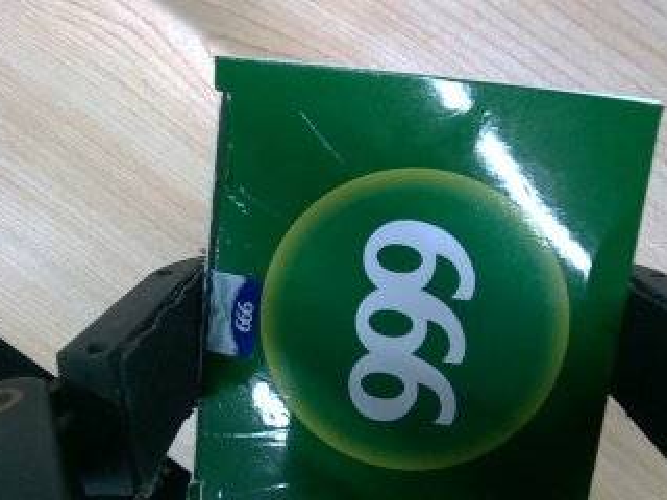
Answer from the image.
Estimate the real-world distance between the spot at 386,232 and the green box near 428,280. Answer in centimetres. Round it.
approx. 1 centimetre
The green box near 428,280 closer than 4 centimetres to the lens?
no
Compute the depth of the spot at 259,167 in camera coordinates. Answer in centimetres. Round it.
approx. 7 centimetres
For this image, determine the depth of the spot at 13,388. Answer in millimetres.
approx. 65 millimetres
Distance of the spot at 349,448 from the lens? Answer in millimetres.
approx. 85 millimetres
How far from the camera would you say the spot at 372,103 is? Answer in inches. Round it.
approx. 3 inches
